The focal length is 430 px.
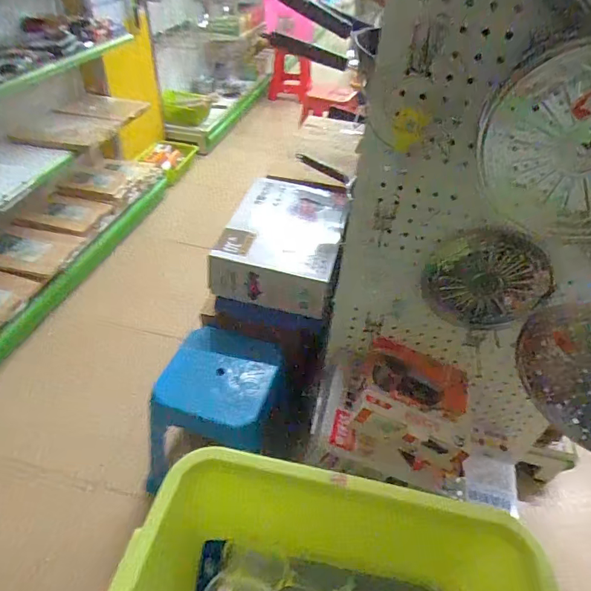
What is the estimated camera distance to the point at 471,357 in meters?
1.046

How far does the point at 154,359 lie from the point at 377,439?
3.667 feet

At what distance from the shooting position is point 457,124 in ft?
2.375

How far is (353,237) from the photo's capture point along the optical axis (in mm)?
889

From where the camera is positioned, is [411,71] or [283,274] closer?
[411,71]

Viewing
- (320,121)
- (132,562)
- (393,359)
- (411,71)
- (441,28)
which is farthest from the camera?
(320,121)

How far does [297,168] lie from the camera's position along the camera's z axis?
5.070ft

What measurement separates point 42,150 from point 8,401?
1.018 meters

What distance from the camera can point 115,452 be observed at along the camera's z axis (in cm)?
146.4

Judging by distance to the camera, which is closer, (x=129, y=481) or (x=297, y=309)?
(x=297, y=309)

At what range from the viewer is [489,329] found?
38.51 inches

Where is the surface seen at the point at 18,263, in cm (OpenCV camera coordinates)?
(-112.9, -13.2, 175.6)

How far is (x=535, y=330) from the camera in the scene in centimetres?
92.0

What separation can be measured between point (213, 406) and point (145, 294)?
1015 mm

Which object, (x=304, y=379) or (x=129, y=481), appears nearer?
(x=304, y=379)

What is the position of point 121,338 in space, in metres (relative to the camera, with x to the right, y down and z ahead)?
(-0.709, 0.173, 1.752)

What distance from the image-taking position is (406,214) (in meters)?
0.848

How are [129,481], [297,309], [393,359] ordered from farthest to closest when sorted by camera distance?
1. [129,481]
2. [297,309]
3. [393,359]

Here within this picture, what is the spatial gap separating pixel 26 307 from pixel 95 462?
2.118 ft

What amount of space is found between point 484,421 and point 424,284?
479mm

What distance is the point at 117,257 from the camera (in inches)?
75.30

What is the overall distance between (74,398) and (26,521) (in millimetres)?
412

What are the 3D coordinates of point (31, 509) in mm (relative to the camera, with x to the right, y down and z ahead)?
(-771, 623, 1256)
